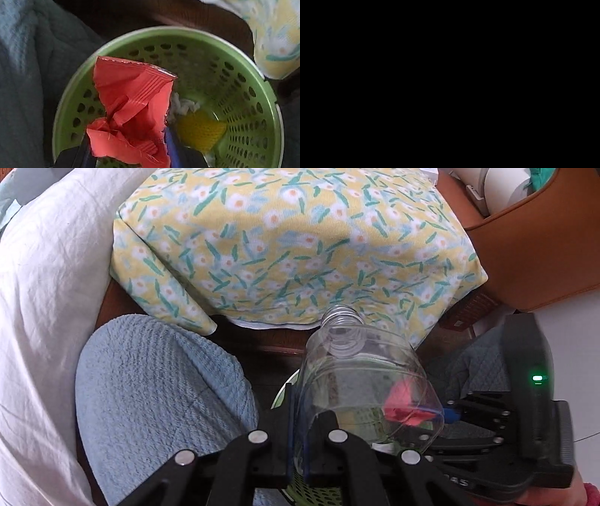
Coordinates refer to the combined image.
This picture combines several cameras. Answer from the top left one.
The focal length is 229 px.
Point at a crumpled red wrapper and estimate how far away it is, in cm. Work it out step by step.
Pixel: (131, 112)
Opposite edges: (126, 163), (137, 62)
Apparent size = √((137 − 126)² + (163 − 62)²) = 102 px
Actual size ≈ 4.8 cm
Distance = focal length × actual size / apparent size = 229 × 4.8 / 102 = 10.8 cm
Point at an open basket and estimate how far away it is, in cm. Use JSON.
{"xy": [252, 75], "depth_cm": 21.2}
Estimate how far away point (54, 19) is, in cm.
25.1
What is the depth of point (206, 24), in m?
0.398
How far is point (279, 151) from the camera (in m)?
0.186
